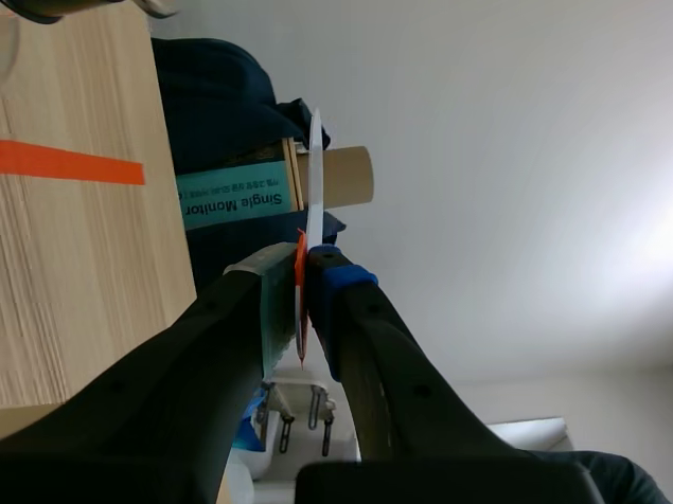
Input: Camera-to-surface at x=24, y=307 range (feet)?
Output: Roughly 0.8 ft.
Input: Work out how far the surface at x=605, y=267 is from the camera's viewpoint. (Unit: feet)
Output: 4.8 ft or so.
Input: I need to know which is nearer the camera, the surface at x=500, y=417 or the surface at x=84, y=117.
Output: The surface at x=84, y=117 is the nearer one.
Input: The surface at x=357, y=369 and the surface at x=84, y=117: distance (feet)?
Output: Roughly 1.0 ft in a straight line.
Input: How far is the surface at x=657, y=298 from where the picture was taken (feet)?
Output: About 5.4 ft.
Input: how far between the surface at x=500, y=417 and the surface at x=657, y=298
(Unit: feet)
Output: Around 3.4 ft.
